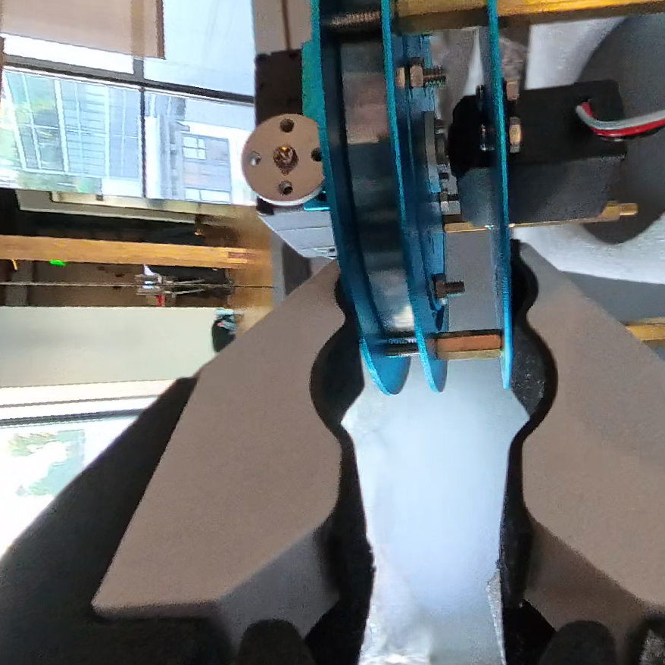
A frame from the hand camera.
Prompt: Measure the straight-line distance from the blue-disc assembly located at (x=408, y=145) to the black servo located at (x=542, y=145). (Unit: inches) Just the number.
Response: 1.6

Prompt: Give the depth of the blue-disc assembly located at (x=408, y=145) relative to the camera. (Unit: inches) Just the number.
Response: 4.5

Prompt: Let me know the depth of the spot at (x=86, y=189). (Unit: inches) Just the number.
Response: 153.3

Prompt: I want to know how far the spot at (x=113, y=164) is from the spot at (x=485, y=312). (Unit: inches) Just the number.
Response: 161.7

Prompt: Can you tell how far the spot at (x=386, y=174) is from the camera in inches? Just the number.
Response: 4.3

